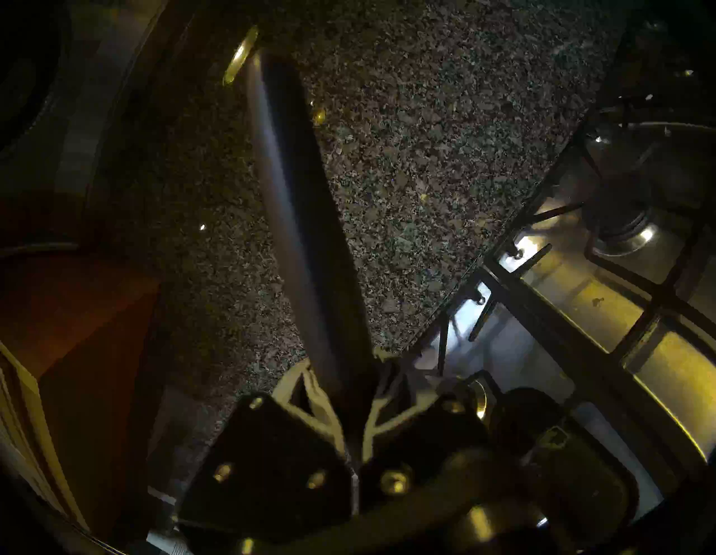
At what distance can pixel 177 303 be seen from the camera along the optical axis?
1.570 ft

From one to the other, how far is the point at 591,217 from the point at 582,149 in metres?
0.11

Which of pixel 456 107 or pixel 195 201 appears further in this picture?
pixel 195 201

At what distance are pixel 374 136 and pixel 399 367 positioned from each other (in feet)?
1.22

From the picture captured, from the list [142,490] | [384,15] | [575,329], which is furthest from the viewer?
[142,490]

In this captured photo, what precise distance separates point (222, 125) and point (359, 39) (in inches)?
9.04

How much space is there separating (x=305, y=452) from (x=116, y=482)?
1153 millimetres

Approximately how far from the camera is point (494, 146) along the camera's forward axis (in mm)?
388

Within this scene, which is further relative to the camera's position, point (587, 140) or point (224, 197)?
point (224, 197)

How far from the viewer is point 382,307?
486mm

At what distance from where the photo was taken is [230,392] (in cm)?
55.9

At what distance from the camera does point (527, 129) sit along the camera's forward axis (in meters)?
0.38

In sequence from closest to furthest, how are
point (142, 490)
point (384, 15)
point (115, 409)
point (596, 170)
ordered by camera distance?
1. point (596, 170)
2. point (384, 15)
3. point (115, 409)
4. point (142, 490)

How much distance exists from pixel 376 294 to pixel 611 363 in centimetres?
34.6

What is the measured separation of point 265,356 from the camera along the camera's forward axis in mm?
524

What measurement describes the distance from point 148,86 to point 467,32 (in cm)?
47.2

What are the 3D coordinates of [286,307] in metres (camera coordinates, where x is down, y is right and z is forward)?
(0.058, -0.120, 0.486)

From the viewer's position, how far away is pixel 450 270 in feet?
1.51

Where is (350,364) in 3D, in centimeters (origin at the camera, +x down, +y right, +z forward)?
(2.7, -0.1, 8.3)

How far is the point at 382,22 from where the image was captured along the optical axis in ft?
1.07

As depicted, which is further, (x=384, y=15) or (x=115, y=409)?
(x=115, y=409)

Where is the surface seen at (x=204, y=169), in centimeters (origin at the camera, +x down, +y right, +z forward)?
(-16.2, -22.9, 39.5)

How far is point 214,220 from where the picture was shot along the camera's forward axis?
0.42 meters
